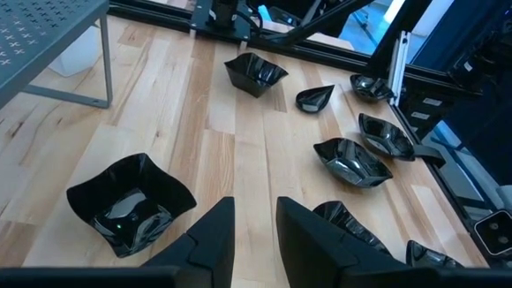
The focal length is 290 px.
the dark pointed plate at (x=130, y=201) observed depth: 28.4 centimetres
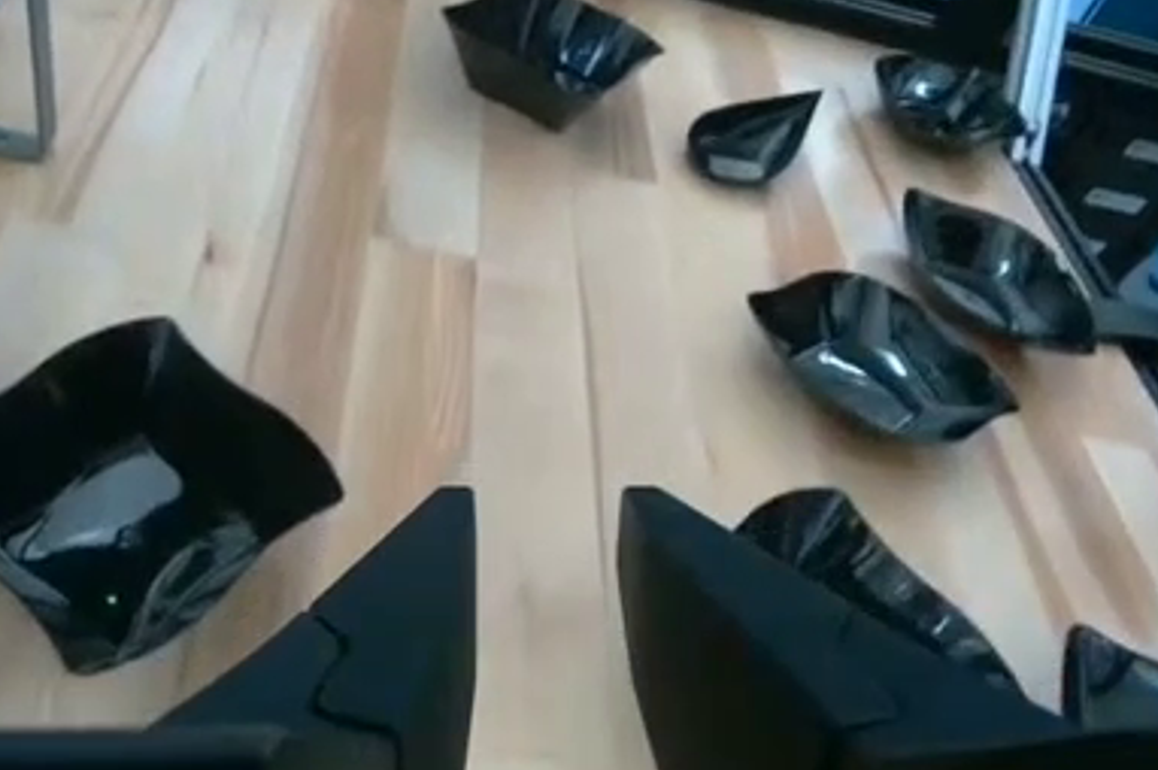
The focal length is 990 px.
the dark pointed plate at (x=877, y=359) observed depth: 37.6 centimetres
